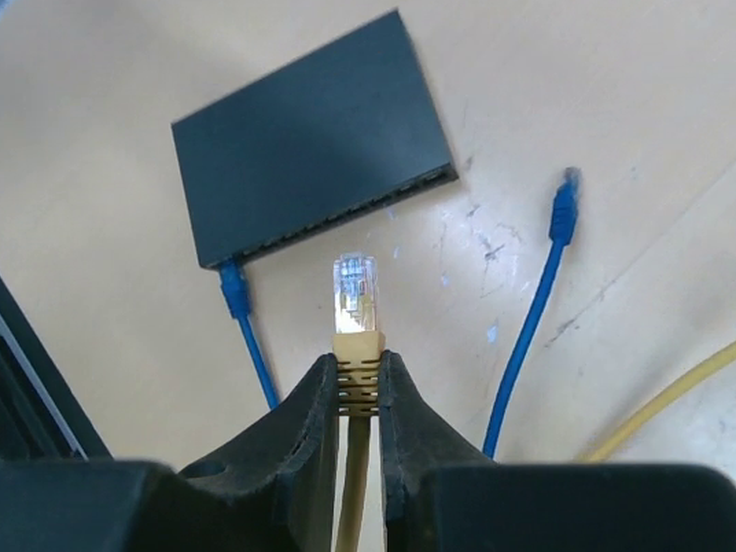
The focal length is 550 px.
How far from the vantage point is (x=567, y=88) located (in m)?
0.29

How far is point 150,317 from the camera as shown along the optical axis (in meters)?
0.36

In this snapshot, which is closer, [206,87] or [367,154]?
[367,154]

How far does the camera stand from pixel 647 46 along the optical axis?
278mm

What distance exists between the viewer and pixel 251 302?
0.33m

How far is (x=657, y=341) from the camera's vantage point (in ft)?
0.83

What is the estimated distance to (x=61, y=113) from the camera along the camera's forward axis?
0.42 meters

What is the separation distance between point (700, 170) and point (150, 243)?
329mm

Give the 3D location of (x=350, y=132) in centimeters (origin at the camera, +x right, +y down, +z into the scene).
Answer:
(-0.9, -7.8, 30.1)

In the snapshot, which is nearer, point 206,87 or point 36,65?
point 206,87

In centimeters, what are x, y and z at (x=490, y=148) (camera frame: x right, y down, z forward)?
(6.7, -6.9, 29.8)

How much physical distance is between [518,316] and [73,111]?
36.2cm

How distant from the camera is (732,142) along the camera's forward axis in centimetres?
25.6

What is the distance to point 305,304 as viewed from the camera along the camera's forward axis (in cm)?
32.1

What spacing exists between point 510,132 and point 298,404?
235 mm

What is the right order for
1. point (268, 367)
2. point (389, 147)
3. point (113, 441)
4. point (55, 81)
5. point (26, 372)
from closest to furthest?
point (389, 147)
point (268, 367)
point (113, 441)
point (26, 372)
point (55, 81)

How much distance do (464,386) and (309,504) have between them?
0.21m

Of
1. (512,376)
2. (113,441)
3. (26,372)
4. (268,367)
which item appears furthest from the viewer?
(26,372)

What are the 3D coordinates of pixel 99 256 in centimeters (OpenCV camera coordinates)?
(-18.9, -1.4, 38.4)

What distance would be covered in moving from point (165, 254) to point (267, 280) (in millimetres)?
81

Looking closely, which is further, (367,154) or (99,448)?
(99,448)

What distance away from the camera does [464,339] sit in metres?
0.28

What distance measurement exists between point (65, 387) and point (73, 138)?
7.30 inches
